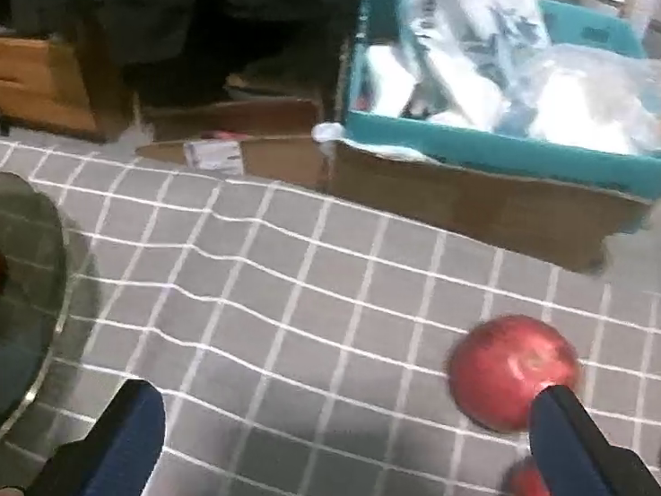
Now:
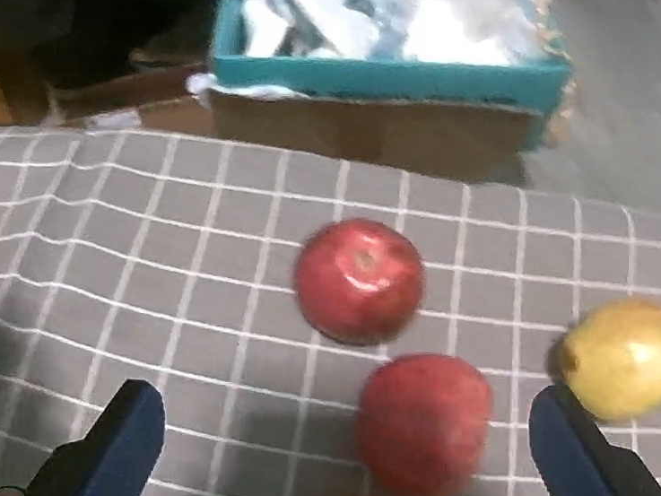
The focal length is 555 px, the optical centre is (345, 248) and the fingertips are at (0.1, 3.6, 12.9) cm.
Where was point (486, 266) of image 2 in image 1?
[617, 364]
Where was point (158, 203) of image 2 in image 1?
[309, 269]
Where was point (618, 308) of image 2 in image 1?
out of view
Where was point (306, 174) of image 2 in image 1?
[460, 257]
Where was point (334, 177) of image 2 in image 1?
[489, 263]
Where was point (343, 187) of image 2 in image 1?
[496, 275]
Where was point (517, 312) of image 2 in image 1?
[640, 409]
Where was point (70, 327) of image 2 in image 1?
[217, 394]
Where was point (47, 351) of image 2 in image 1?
[192, 417]
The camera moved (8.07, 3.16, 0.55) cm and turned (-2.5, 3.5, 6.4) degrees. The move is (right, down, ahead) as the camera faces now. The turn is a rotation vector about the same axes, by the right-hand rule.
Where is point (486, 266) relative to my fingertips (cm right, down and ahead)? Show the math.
In image 1: (617, 364)
Lens distortion: too large to triangulate
Estimated depth ≈ 34.8 cm
Right of the camera ≈ 9.1 cm
Down from the camera ≈ 1.2 cm
From the fingertips = (right, down, depth) - fingertips = (9.1, 1.2, 34.8) - (0.1, 3.6, 12.9) = (9.0, -2.4, 21.9) cm
Is that point where the fingertips would close? no
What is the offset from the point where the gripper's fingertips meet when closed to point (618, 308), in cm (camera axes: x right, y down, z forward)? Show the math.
In image 1: out of view, so can't triangulate
Estimated depth ≈ 28.3 cm
Right of the camera ≈ 15.3 cm
Down from the camera ≈ 3.4 cm
From the fingertips = (right, down, depth) - fingertips = (15.3, 3.4, 28.3) - (0.1, 3.6, 12.9) = (15.2, -0.2, 15.4) cm
Is that point where the fingertips would close? no
